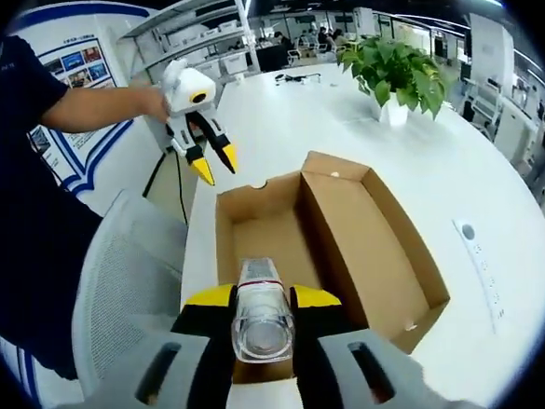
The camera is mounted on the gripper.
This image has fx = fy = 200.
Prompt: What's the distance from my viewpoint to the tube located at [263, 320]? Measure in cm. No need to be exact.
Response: 7 centimeters

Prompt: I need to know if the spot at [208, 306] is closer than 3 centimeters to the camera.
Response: no

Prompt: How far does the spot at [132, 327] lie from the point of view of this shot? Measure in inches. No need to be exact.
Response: 8 inches

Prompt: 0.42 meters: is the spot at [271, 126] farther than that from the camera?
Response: yes

